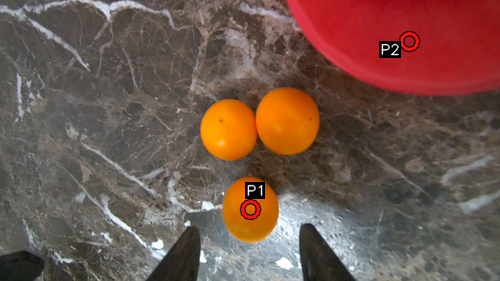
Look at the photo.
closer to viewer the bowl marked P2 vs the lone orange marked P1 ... the bowl
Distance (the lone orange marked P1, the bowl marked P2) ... 9.5 cm
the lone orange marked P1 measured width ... 3.2 cm
